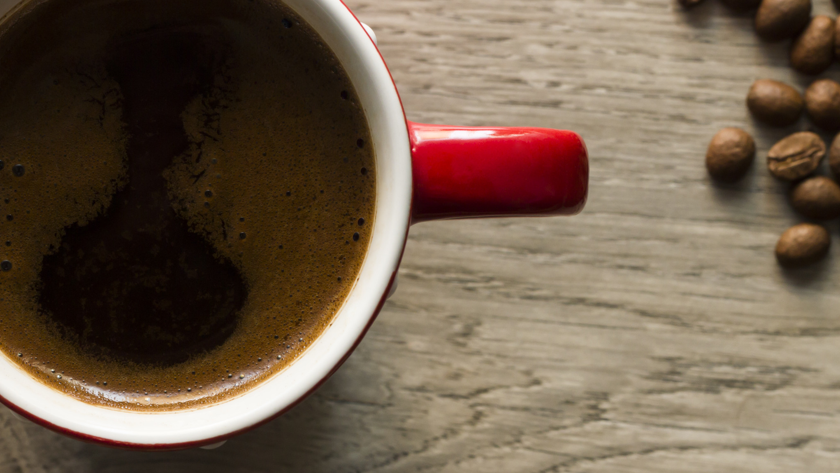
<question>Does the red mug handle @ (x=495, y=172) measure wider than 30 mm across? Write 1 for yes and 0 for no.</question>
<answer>0</answer>
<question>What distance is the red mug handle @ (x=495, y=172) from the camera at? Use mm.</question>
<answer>195 mm.</answer>
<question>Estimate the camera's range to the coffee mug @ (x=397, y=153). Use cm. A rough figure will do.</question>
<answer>It's about 20 cm away.</answer>
